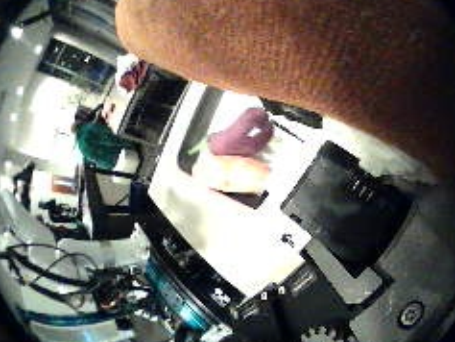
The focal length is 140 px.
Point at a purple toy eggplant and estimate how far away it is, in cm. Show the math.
Position in the image: (248, 137)
Edges: (233, 124), (254, 154)
Size in the image = √((254 - 233)² + (154 - 124)²) = 37 px
Physical size ≈ 6.8 cm
Depth = focal length × physical size / size in the image = 140 × 6.8 / 37 = 25.7 cm
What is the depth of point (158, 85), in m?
2.170
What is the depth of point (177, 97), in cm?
175.4
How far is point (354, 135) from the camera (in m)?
0.261
